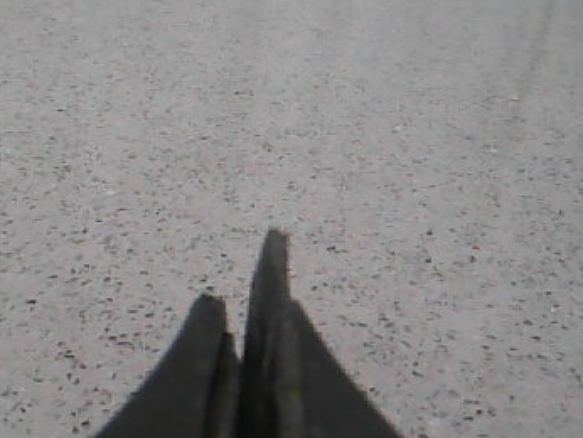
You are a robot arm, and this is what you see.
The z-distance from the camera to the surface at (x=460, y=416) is 22.4 cm.
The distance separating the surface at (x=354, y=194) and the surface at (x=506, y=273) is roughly 6.8 cm.
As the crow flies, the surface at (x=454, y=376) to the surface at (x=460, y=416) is 1.6 cm.
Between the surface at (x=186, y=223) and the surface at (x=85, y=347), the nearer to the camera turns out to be the surface at (x=85, y=347).
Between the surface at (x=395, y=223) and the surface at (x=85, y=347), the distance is 12.9 cm.
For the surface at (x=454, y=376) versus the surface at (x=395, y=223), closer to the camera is the surface at (x=454, y=376).
